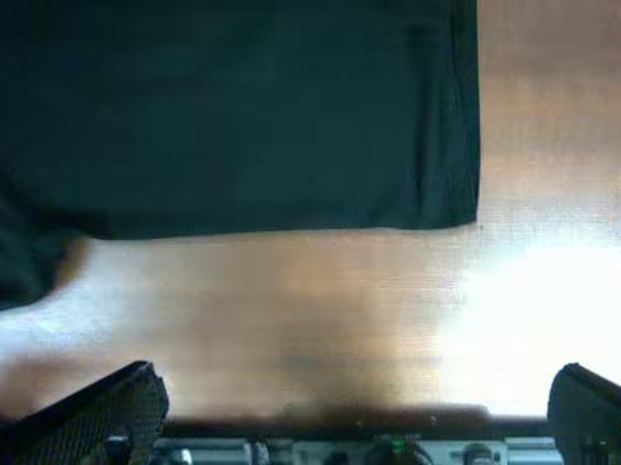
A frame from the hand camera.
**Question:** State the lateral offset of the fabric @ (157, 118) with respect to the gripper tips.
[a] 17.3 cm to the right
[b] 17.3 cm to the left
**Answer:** b

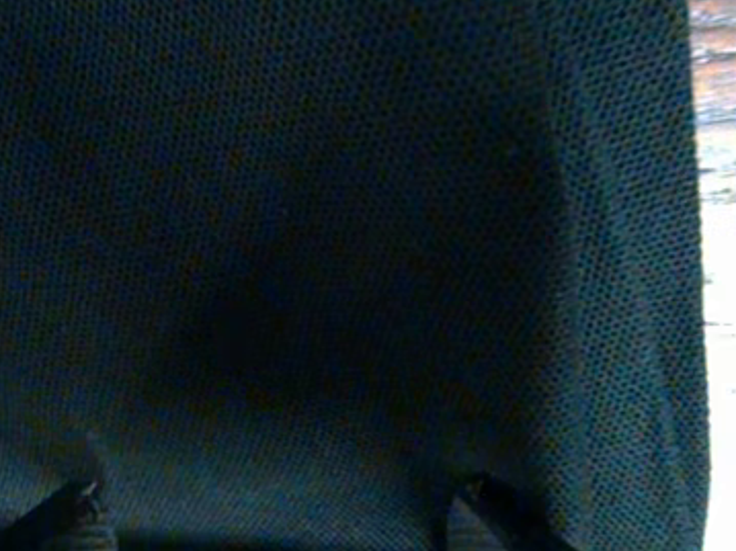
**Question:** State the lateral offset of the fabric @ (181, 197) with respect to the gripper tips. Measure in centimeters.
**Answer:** 1.2 cm to the left

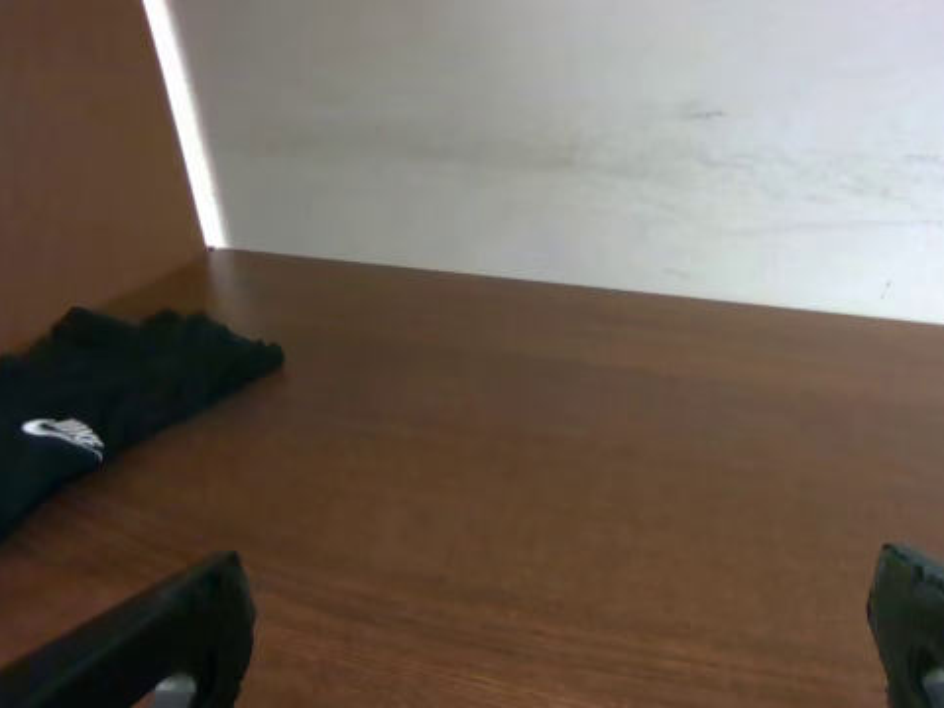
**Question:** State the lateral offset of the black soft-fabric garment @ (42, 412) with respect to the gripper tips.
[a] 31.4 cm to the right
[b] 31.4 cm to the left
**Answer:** b

